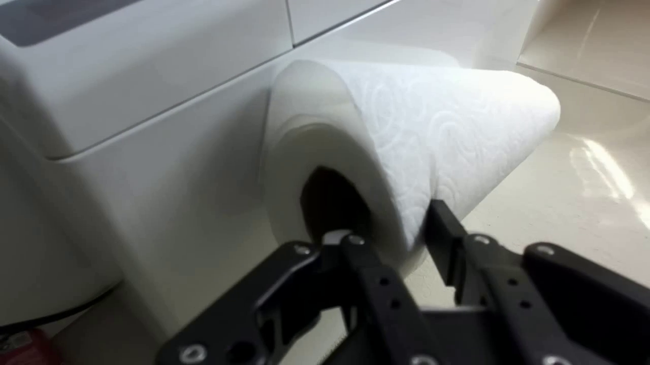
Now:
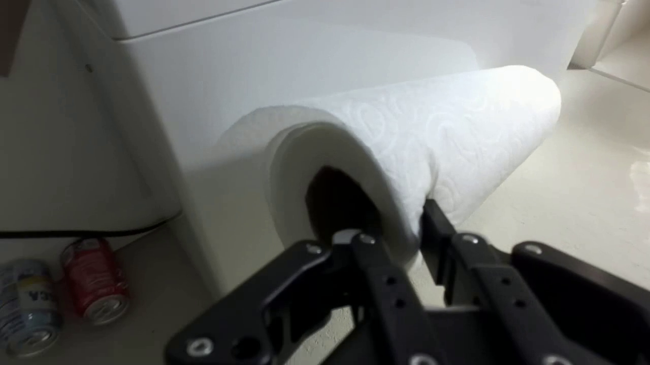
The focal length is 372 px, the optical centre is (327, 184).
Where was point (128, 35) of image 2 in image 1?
[71, 151]
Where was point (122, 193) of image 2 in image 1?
[54, 271]
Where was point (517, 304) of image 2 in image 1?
on the gripper
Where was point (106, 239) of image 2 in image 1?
[41, 328]
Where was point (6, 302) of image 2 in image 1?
out of view
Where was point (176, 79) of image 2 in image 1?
[143, 187]
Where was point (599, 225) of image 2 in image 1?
[558, 216]
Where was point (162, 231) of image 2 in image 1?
[109, 302]
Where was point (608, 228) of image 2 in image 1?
[565, 218]
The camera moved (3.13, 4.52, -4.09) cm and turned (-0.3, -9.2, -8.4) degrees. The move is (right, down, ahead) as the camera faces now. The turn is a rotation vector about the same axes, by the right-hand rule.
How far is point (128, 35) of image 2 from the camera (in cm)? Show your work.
Match in image 1: (71, 151)
Lens distortion: small
With the camera's turn undone = (71, 151) rotated by (0.3, 9.2, 8.4) degrees = (157, 122)
Disparity in y = 122 - 35 = 87 px
Pixels from centre = 122 - 184 = -62 px
Depth = (focal length * move down - pixels from centre * move ahead) / disparity = (372 * 4.52 - (-62) * (-4.09)) / 87 = (1681.44 - 253.58) / 87 = 1427.86 / 87 = 16.4 cm
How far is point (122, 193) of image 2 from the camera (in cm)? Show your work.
Match in image 1: (54, 271)
Lens distortion: small
With the camera's turn undone = (54, 271) rotated by (0.3, 9.2, 8.4) degrees = (129, 228)
Disparity in y = 228 - 193 = 35 px
Pixels from centre = 228 - 184 = 44 px
Depth = (focal length * move down - pixels from centre * move ahead) / disparity = (372 * 4.52 - 44 * (-4.09)) / 35 = (1681.44 - (-179.96)) / 35 = 1861.4 / 35 = 53.2 cm
